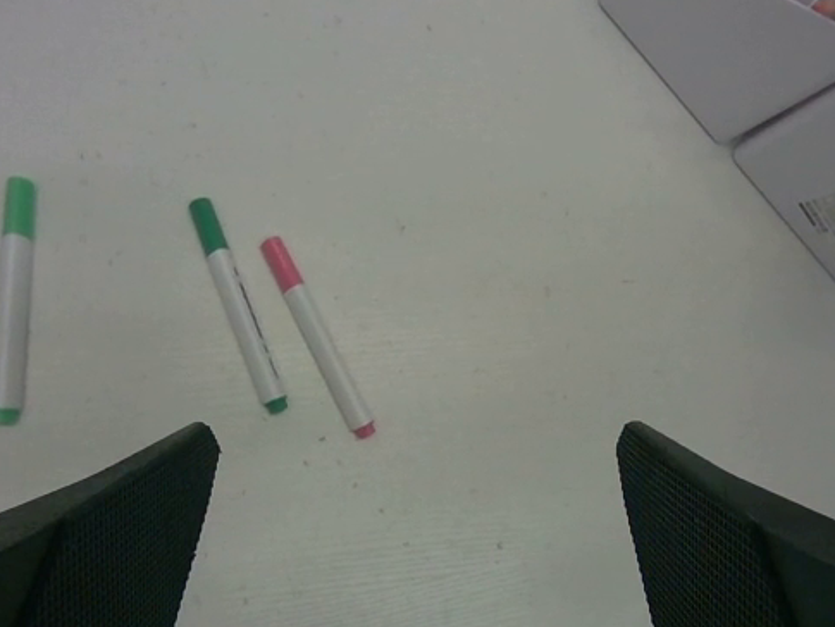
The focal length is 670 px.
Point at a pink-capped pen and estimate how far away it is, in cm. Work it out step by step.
Pixel: (315, 336)
Edge pixels: (267, 238), (367, 436)
Size in the image = √((367 - 267)² + (436 - 238)²) = 222 px
Real size ≈ 12.3 cm
Depth = focal length · real size / size in the image = 670 · 12.3 / 222 = 37.1 cm
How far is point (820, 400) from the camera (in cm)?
49.6
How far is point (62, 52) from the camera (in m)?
0.36
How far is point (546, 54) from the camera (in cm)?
45.9
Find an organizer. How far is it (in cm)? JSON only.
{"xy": [746, 47], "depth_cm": 42.5}
